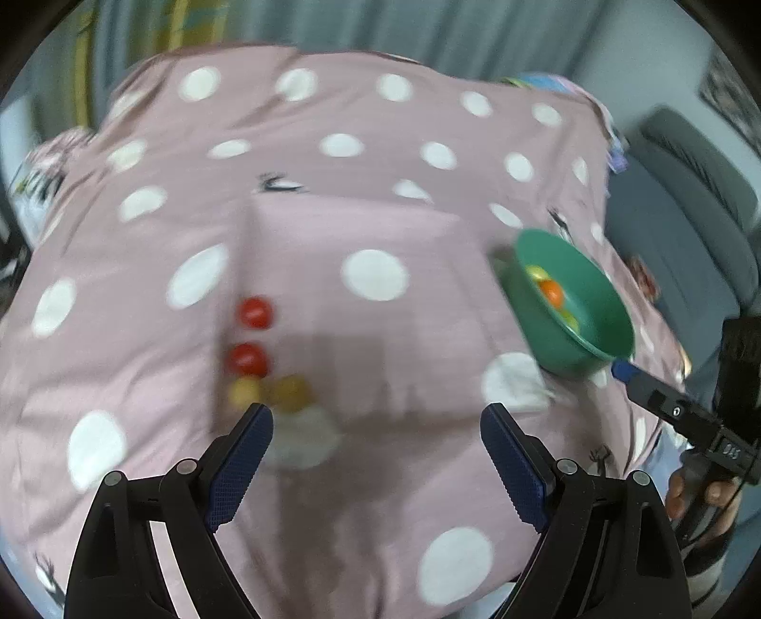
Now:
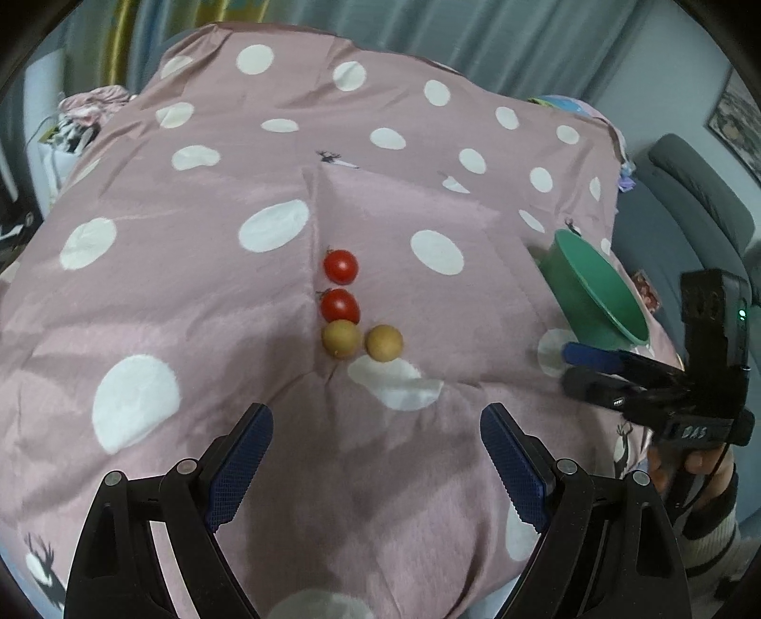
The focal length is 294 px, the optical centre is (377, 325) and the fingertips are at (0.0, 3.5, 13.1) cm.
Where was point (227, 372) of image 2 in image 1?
[154, 428]
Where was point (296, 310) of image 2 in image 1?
[203, 371]
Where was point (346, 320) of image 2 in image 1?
[251, 375]
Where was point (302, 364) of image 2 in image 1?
[207, 424]
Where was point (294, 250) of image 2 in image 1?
[211, 303]
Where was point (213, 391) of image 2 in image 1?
[145, 444]
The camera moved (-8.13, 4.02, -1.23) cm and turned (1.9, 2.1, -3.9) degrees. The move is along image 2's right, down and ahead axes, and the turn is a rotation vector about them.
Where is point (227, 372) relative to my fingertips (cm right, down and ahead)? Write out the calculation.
In image 1: (154, 428)
Lens distortion: too large to triangulate
Estimated depth ~ 16.3 cm
Right of the camera ~ -9.3 cm
Down from the camera ~ 2.9 cm
From the fingertips = (right, down, depth) - fingertips = (-9.3, 2.9, 16.3) - (0.0, 3.5, 13.1) = (-9.3, -0.6, 3.2) cm
If I closed now, would that point be between the fingertips? no
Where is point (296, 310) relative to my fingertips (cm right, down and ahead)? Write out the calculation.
In image 1: (203, 371)
Lens distortion: too large to triangulate
Estimated depth ~ 18.4 cm
Right of the camera ~ -5.3 cm
Down from the camera ~ -1.0 cm
From the fingertips = (right, down, depth) - fingertips = (-5.3, -1.0, 18.4) - (0.0, 3.5, 13.1) = (-5.3, -4.5, 5.3) cm
If I closed now, would that point be between the fingertips? no
